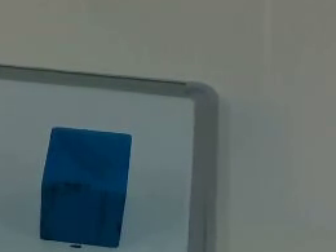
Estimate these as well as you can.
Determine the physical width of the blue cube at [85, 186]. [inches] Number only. 1.9
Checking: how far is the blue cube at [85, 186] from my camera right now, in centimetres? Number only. 44.4
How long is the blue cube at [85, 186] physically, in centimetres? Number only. 7.1
